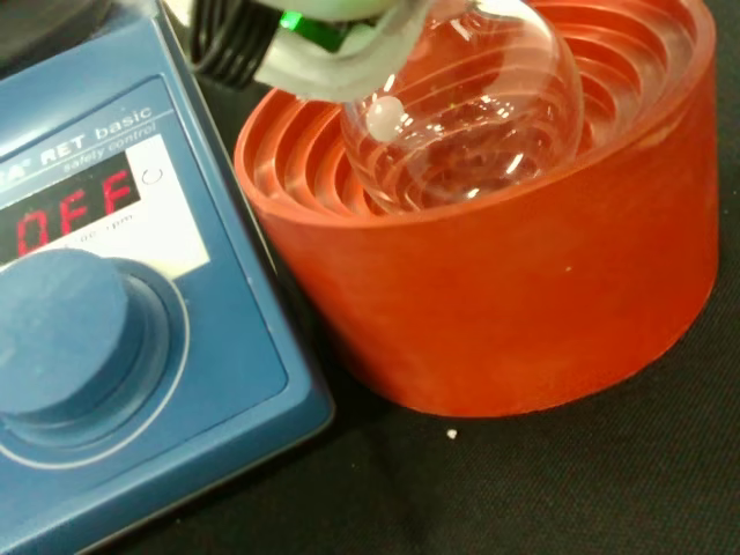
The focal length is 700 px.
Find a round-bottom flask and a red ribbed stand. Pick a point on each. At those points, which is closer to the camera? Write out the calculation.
Round-bottom flask: at (463, 117), depth ≈ 13.9 cm
Red ribbed stand: at (520, 278), depth ≈ 11.4 cm
Comparison: 11.4 < 13.9
Closer: red ribbed stand
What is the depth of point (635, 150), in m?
0.108
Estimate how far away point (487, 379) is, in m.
0.129
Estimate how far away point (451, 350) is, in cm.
12.6
